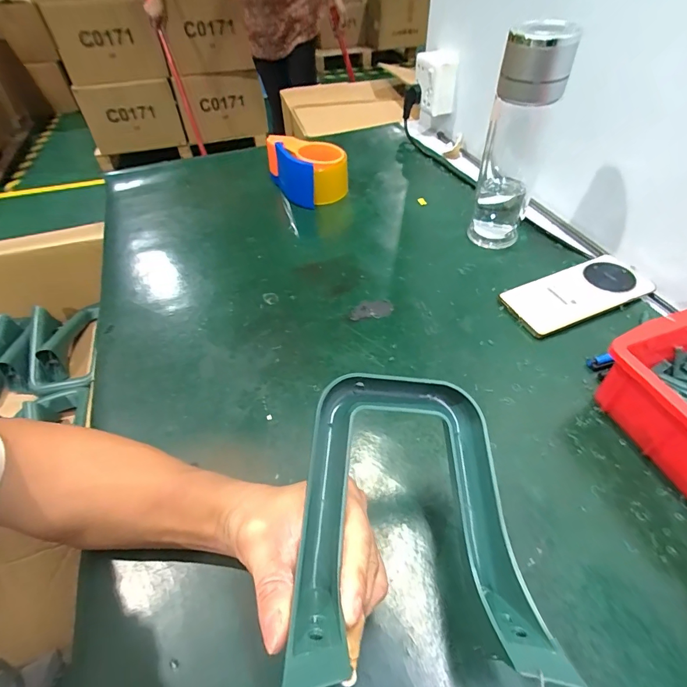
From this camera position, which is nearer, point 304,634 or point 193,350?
point 304,634

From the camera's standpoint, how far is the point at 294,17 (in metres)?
1.619

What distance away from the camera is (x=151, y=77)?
199.3cm

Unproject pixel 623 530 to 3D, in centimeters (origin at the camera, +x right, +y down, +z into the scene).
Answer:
(21.3, 14.3, 30.3)

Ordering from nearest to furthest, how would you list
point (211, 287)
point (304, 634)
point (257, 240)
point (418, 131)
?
point (304, 634), point (211, 287), point (257, 240), point (418, 131)

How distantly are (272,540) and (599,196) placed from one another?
21.91 inches

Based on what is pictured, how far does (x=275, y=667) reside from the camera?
25.7 cm

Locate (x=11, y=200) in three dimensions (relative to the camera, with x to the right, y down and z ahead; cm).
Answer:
(-169.4, -72.9, 202.6)

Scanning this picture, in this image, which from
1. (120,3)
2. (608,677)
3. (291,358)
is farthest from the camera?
(120,3)

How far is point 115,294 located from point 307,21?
1529 millimetres

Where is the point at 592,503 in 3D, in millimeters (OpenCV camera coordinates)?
(199, 128, 317)

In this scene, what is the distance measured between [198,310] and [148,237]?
0.207 meters

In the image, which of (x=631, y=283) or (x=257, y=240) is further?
(x=257, y=240)

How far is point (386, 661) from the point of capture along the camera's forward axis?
0.256 m

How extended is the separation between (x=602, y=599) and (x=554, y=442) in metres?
0.119

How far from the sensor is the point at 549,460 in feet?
1.124

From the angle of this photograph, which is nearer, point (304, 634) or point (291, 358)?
point (304, 634)

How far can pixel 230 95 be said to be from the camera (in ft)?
7.418

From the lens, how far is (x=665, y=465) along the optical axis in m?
0.321

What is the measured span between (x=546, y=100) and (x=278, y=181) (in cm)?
43.1

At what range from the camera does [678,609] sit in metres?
0.269

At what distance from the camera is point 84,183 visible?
2.177 metres

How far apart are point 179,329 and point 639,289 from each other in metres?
0.540
